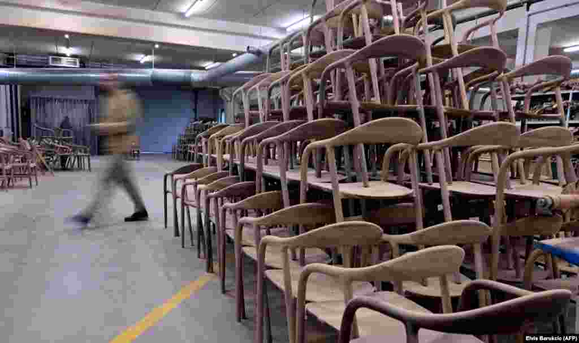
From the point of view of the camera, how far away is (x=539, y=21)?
6758 millimetres

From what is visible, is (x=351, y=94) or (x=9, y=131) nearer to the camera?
(x=351, y=94)

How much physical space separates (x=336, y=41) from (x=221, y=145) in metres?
1.24

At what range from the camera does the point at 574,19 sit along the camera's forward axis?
6.56 meters

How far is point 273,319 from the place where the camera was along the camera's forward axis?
2430 mm

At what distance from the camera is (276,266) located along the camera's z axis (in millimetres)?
2105

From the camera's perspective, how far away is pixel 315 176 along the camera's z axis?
93.3 inches

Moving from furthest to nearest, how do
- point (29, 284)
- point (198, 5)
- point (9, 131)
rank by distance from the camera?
point (9, 131)
point (198, 5)
point (29, 284)

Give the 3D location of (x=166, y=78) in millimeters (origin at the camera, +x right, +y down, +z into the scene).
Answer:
(-3032, -2279, 10711)

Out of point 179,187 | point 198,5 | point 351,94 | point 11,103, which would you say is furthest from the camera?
point 11,103

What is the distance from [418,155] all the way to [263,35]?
912 centimetres

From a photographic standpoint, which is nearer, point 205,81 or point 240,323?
point 240,323

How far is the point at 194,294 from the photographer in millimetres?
2816

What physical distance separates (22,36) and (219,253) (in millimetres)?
10776

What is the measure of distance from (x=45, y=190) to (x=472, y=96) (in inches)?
279

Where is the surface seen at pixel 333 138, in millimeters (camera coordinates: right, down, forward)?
(178, -133, 1745)

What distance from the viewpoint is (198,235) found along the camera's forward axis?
3643mm

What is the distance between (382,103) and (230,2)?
297 inches

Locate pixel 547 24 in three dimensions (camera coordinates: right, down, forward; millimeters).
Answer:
(3999, -2287, 6746)

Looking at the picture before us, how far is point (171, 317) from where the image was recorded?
245 cm

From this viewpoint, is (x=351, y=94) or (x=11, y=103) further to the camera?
(x=11, y=103)

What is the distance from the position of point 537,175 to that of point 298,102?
85.5 inches

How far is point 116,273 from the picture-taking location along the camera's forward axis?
126 inches
